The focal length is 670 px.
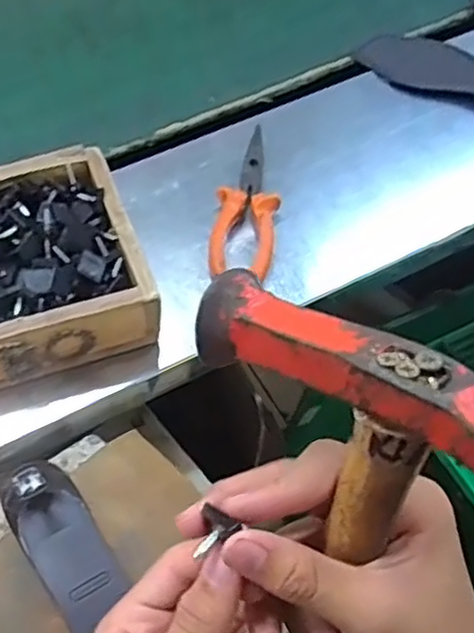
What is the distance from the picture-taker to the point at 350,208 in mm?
626

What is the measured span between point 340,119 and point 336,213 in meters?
0.116

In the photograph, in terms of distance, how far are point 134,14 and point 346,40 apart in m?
0.224

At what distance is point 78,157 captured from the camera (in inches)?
21.06

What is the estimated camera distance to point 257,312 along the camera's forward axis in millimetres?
236

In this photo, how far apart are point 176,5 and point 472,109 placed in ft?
1.039

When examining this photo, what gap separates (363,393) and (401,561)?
0.258ft

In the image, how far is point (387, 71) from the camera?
0.717 meters

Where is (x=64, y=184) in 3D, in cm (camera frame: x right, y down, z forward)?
(-13.2, -9.5, 52.1)

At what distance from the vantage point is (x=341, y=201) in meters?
0.629

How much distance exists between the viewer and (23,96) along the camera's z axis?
26.48 inches

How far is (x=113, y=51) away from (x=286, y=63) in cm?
17.5

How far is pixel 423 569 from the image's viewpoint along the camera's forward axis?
0.801 ft

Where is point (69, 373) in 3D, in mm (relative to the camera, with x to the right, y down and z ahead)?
(-129, 45, 501)

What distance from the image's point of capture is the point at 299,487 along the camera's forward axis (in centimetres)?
24.2

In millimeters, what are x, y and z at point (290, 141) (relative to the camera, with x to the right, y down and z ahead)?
(45, -152, 660)

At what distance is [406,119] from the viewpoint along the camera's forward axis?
0.685m

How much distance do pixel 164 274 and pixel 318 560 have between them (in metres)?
0.364
